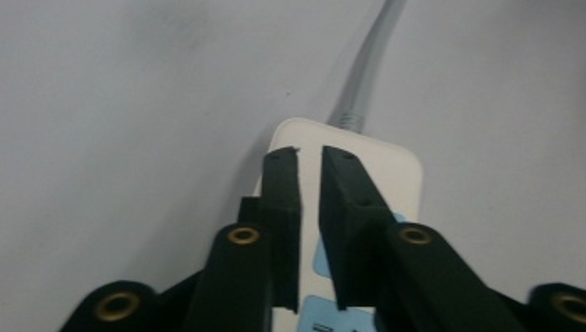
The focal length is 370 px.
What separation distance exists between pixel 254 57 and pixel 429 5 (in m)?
0.128

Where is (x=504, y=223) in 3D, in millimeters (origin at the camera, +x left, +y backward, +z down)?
(-110, -195, 30)

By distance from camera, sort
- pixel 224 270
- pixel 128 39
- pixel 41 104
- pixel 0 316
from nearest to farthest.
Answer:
1. pixel 224 270
2. pixel 0 316
3. pixel 41 104
4. pixel 128 39

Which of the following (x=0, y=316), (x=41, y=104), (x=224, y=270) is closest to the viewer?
(x=224, y=270)

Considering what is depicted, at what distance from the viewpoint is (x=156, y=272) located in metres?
0.166

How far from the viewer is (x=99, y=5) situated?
0.720 feet

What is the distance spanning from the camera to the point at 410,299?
0.062 m

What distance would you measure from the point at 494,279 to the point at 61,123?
23.6 cm

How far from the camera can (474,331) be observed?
0.171 ft

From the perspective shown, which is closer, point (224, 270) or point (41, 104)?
point (224, 270)

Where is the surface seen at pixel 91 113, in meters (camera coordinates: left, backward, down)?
(0.110, -0.192, -0.029)

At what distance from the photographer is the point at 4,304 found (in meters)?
0.154

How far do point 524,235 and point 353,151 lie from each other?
0.341 feet

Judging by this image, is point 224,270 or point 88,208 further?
point 88,208

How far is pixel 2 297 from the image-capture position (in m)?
0.155

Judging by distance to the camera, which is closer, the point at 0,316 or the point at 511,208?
the point at 0,316

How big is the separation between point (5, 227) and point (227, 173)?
107 mm

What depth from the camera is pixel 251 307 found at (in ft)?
0.173

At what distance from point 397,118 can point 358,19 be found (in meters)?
0.075

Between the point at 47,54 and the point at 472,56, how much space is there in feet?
0.853

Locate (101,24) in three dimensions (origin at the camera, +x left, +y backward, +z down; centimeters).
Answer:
(11.7, -21.4, -8.7)

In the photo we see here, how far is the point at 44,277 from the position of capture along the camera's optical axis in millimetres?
160

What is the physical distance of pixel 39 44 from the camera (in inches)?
8.04
